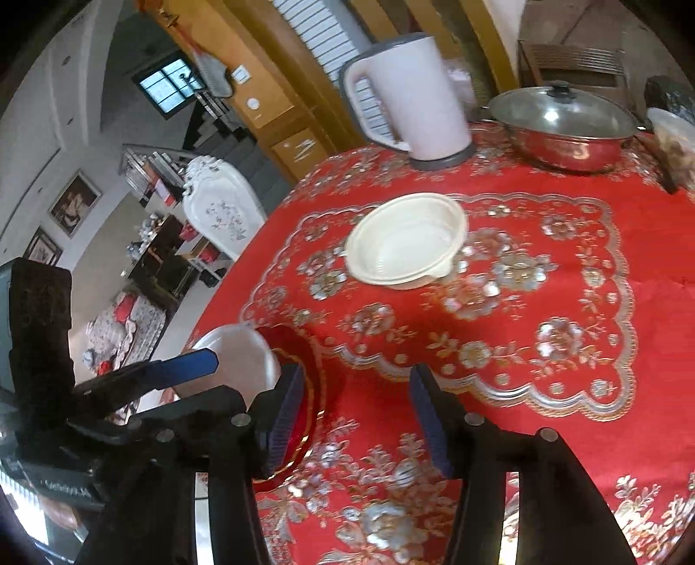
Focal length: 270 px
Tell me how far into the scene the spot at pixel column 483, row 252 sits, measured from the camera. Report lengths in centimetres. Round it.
28
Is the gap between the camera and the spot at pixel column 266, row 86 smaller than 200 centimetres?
yes
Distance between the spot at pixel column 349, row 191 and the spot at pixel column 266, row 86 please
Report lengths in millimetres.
851
